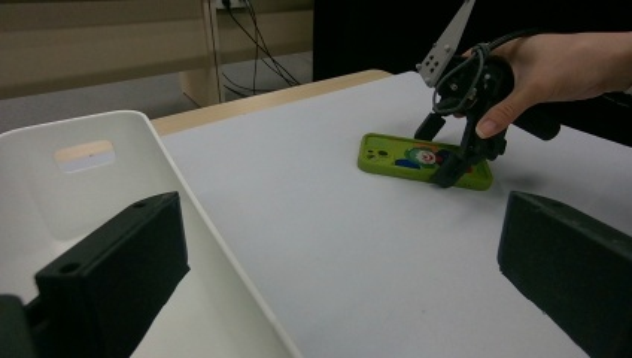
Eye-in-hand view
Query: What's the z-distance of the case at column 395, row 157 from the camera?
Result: 392 mm
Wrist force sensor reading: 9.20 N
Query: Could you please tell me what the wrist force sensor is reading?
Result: 9.20 N
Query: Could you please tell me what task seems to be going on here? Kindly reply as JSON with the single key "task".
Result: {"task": "picking up or placing a green phone case with a hand-guided gripper"}
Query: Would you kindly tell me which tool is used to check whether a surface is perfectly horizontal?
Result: a spirit level
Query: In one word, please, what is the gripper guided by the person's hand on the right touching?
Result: Case
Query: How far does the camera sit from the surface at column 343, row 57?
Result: 1501 mm
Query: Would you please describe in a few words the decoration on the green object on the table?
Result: a colourful cartoon-like picture
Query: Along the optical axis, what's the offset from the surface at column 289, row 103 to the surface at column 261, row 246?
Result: -246 mm
